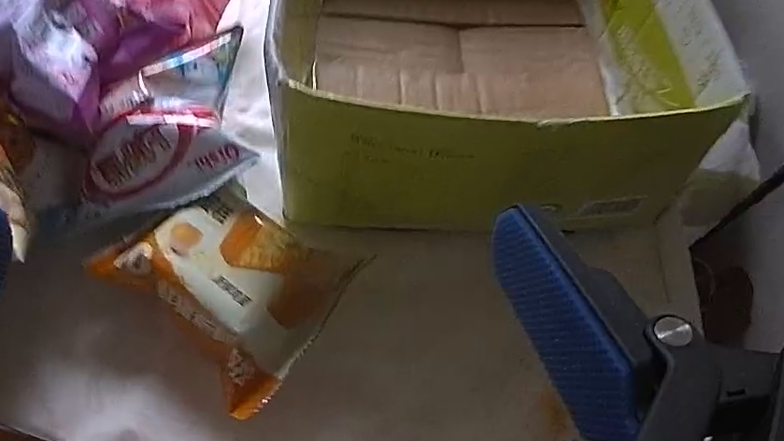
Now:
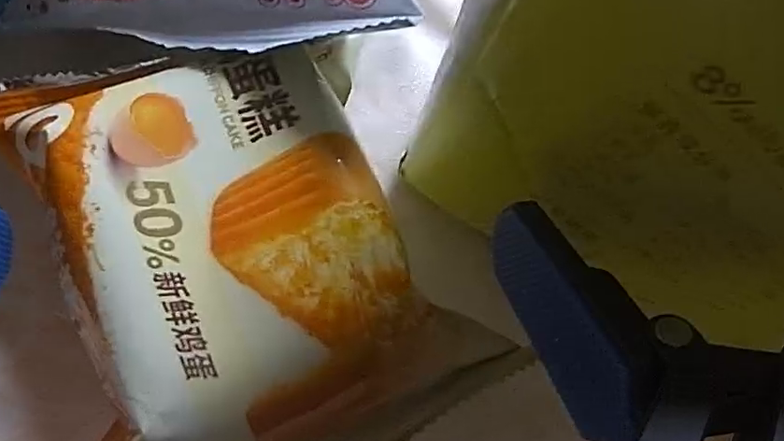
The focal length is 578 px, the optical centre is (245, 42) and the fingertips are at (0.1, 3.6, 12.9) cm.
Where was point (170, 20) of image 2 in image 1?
[165, 195]
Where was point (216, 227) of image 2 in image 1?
[225, 256]
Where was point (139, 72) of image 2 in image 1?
[161, 220]
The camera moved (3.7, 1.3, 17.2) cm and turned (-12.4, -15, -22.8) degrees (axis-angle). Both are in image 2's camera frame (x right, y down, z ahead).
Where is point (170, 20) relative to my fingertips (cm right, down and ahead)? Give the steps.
Match in image 1: (165, 195)
Lens distortion: small
Without the rotation = (165, 195) rotated by (12.4, 15, 22.8) degrees = (287, 56)
Disparity in x = 287 - 170 = 117 px
Pixels from centre = 287 - 245 = 42 px
Depth = (focal length × move right - pixels from centre × move ahead) / disparity = (578 × 3.7 - 42 × 17.2) / 117 = (2138.6 - 722.4) / 117 = 1416.2 / 117 = 12.1 cm
Right of the camera = (x - centre x) × depth / focal length = (170 - 245) × 12.1 / 578 = -1.6 cm
Down from the camera = (y - centre y) × depth / focal length = (20 - 42) × 12.1 / 578 = -0.5 cm
From the fingertips = (right, down, depth) - fingertips = (-1.6, -0.5, 12.1) - (0.1, 3.6, 12.9) = (-1.7, -4.1, -0.8) cm
Would closing now pinch that exact spot? no
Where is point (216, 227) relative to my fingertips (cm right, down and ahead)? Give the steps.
Match in image 1: (225, 256)
Lens distortion: too large to triangulate
Estimated depth ≈ 10.0 cm
Right of the camera = (x - centre x) × depth / focal length = (216 - 245) × 10.0 / 578 = -0.5 cm
Down from the camera = (y - centre y) × depth / focal length = (227 - 42) × 10.0 / 578 = 3.2 cm
From the fingertips = (right, down, depth) - fingertips = (-0.5, 3.2, 10.0) - (0.1, 3.6, 12.9) = (-0.6, -0.4, -2.9) cm
Would closing now pinch that exact spot? maybe
